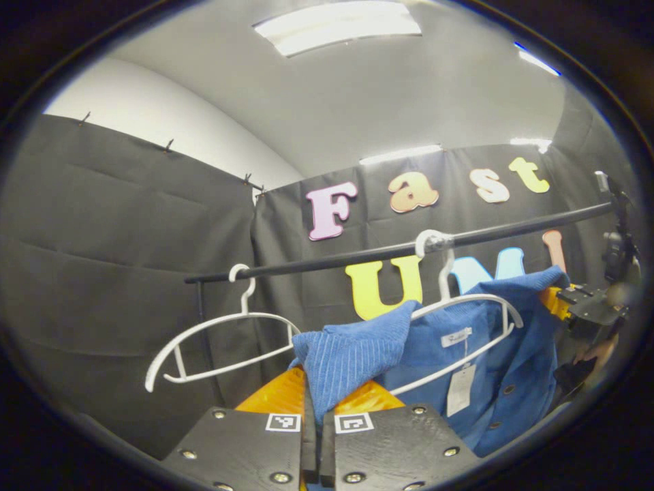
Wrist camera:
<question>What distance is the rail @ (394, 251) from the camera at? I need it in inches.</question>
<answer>10.4 in</answer>
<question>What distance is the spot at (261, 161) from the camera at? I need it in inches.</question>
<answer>80.6 in</answer>
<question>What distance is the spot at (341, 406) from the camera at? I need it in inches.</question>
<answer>3.0 in</answer>
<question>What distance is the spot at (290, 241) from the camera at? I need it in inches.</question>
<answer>44.5 in</answer>
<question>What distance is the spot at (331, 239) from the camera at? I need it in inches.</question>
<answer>41.8 in</answer>
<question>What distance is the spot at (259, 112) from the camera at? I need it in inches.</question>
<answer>69.1 in</answer>
